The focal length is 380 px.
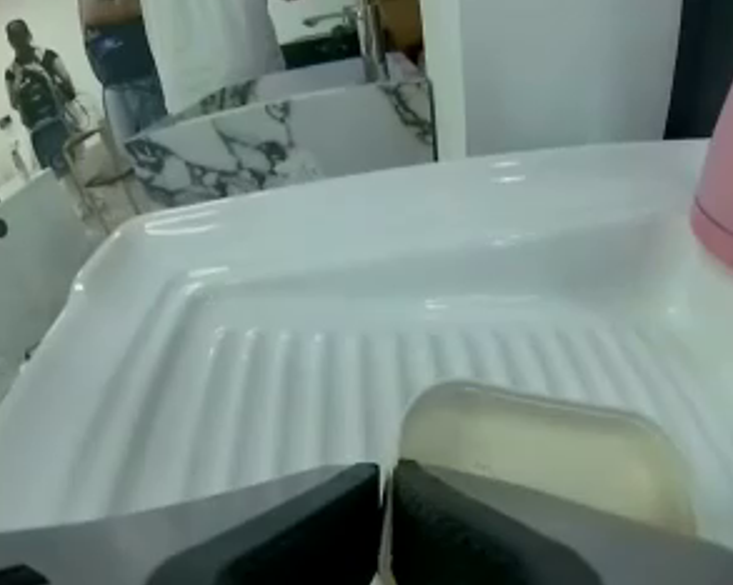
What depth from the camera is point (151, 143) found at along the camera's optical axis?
0.496m

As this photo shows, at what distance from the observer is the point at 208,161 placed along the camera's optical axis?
0.518 m

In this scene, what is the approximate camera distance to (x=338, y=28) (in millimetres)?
1266

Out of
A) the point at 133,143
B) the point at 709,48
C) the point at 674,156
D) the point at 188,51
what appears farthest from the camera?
the point at 188,51

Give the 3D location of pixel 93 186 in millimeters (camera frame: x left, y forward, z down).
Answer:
(1659, 1982, -628)

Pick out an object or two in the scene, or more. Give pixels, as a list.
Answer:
- white basin (238, 313)
- pale cream block (586, 453)

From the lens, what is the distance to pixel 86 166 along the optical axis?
2.069 meters

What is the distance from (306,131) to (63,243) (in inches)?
100.65

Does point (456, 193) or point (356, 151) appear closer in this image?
point (456, 193)

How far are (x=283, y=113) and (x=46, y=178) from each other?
2.578 metres

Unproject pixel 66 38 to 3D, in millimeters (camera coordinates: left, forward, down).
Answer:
(3040, 2782, -2492)

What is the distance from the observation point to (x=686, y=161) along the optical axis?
0.637 feet

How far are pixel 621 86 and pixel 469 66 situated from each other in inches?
6.33

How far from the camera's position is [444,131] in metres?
0.436

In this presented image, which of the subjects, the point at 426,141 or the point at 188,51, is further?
the point at 188,51

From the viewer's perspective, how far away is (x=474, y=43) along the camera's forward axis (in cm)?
28.3

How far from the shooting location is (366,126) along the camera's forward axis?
0.489 m

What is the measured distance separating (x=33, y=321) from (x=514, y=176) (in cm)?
255.8
